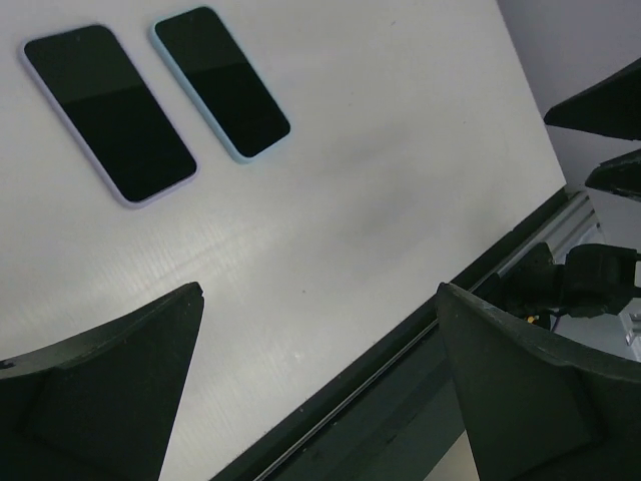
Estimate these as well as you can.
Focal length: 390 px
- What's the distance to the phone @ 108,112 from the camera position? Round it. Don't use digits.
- thirty-two centimetres
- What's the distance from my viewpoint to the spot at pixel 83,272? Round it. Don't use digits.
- thirty centimetres
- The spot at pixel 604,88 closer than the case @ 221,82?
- yes
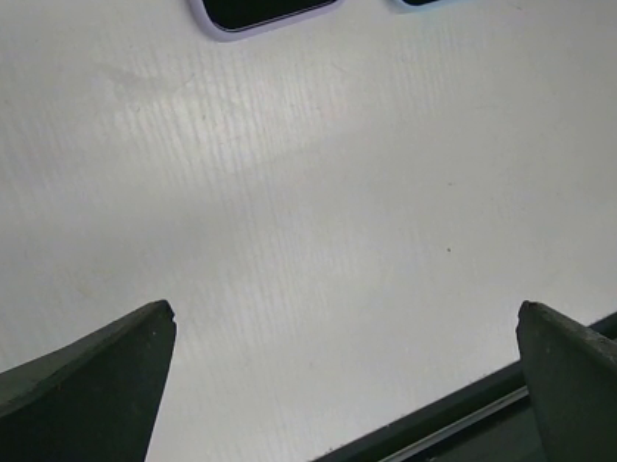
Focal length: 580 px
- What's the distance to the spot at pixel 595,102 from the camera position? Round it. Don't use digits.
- thirty-seven centimetres
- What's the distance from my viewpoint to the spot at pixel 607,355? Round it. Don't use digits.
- ten centimetres
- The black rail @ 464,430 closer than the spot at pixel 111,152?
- no
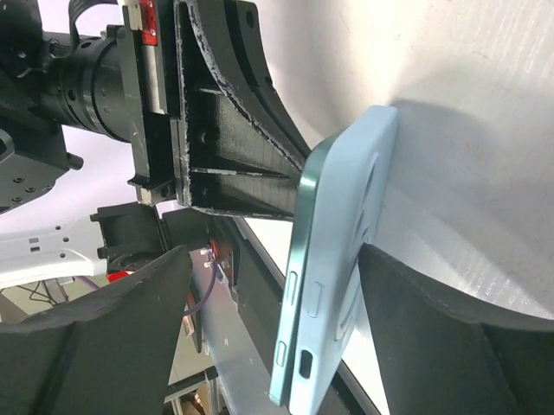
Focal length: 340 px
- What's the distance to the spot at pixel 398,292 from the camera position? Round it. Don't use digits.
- ten centimetres
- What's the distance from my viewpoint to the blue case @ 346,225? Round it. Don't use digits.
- eleven centimetres
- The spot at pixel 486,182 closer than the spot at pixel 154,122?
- yes
